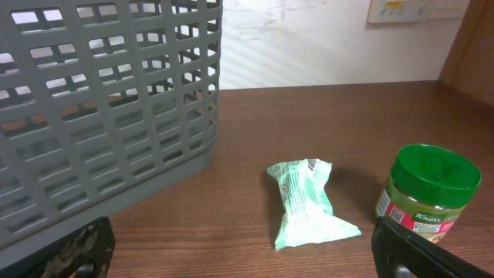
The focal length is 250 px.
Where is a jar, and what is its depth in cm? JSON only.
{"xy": [428, 192], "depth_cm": 21.7}
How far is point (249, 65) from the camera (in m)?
0.58
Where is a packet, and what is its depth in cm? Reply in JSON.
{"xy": [309, 202], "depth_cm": 25.6}
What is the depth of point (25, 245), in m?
0.23
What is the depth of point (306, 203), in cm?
25.5
